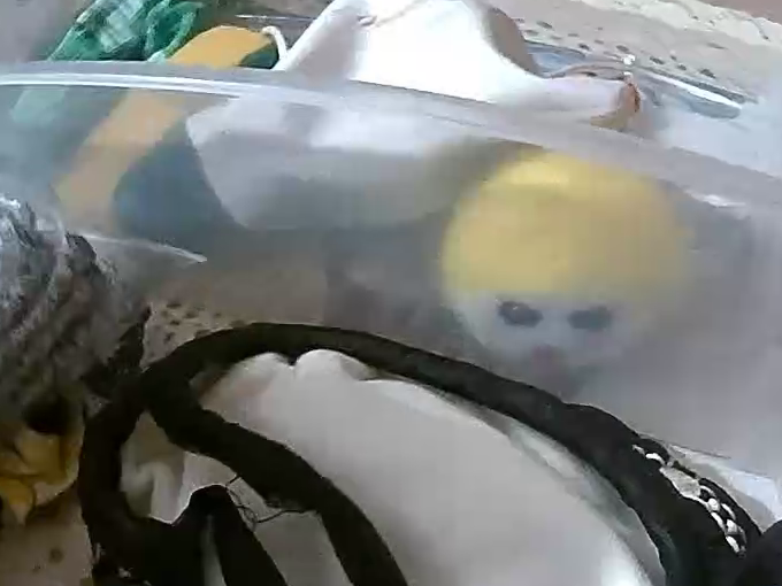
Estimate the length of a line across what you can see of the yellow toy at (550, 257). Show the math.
True size ~ 4.2 cm
Endpoints: (442, 237), (692, 285)
Size in the image = sqrt((692 - 442)**2 + (285 - 237)**2) = 255 px
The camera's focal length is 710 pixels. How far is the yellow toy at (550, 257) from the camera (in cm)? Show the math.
Depth = focal length * true size / size in the image = 710 * 4.2 / 255 = 11.7 cm
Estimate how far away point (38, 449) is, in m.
0.13
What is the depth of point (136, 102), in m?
0.11
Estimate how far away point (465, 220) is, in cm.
11.3
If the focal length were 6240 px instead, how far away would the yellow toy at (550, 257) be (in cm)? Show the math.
Depth = focal length * true size / size in the image = 6240 * 4.2 / 255 = 102.8 cm
